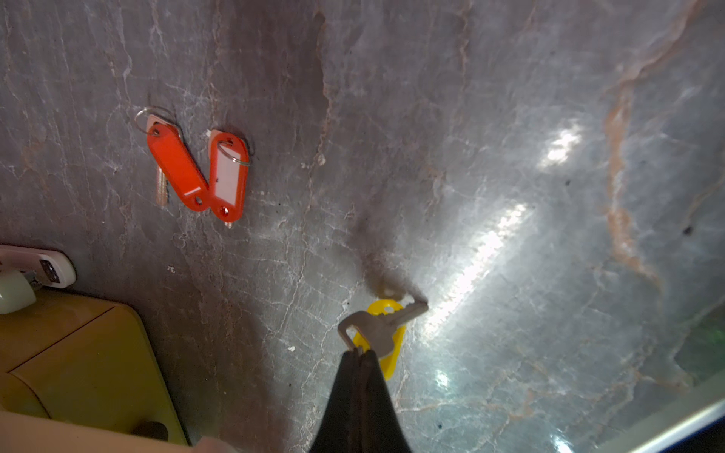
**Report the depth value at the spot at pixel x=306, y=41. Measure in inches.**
About 4.4 in.

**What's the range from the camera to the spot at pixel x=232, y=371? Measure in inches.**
About 8.2 in.

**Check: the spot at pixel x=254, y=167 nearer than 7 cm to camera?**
No.

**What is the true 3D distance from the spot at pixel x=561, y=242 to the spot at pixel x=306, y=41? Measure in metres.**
About 0.141 m.

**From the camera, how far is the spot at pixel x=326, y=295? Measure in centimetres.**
About 15.7 cm.

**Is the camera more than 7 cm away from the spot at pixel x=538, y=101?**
Yes.

